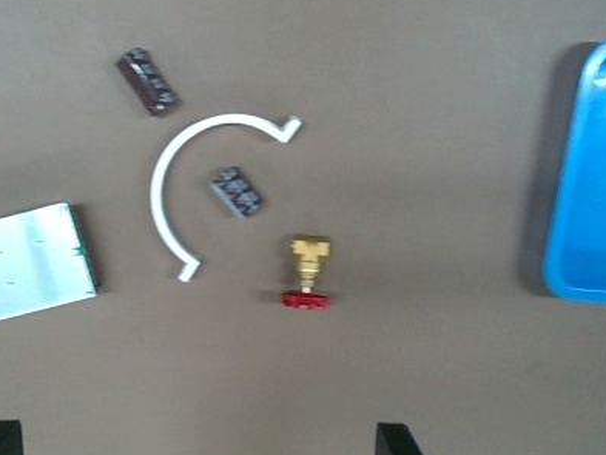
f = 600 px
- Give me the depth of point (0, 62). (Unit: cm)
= 55
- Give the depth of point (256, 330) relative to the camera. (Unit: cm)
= 65
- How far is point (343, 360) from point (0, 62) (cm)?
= 47
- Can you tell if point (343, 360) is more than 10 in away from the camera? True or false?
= true
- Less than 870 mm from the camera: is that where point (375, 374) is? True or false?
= true
